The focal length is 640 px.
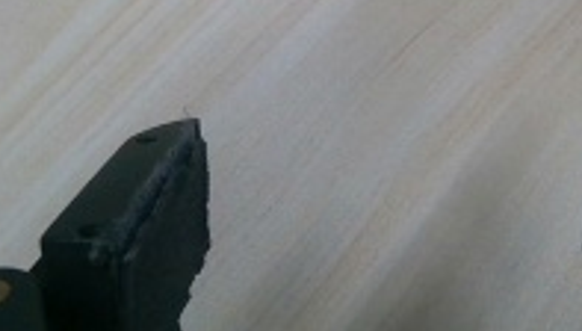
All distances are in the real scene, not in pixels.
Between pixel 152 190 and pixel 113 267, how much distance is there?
1.4 centimetres

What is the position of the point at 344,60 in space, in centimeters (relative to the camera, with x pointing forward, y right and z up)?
(15.1, 1.3, 2.5)

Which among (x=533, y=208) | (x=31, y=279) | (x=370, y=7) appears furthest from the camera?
(x=370, y=7)

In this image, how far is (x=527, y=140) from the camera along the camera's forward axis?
142mm

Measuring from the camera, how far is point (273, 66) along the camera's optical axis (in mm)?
151

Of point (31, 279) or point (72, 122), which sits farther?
point (72, 122)

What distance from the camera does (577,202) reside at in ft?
0.447

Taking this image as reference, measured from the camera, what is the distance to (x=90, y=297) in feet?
0.229

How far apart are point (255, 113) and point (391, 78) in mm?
33

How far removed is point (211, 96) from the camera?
0.488ft

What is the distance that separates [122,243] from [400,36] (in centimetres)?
10.2

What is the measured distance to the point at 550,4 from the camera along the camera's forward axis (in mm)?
155

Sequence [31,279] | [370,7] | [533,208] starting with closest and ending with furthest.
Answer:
[31,279] < [533,208] < [370,7]

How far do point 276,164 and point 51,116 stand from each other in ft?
0.170

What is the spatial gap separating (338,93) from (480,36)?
38 millimetres

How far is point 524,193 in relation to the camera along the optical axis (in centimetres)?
13.7

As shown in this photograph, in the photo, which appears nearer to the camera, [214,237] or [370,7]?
[214,237]

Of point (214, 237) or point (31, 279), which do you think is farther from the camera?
point (214, 237)

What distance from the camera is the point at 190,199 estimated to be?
0.302ft

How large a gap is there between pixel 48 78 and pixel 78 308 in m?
0.094

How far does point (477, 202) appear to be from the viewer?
0.137 meters

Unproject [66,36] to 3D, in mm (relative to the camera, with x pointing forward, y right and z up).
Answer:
(156, -53, 31)

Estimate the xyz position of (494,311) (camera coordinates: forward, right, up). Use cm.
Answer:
(12.9, 4.1, -2.9)
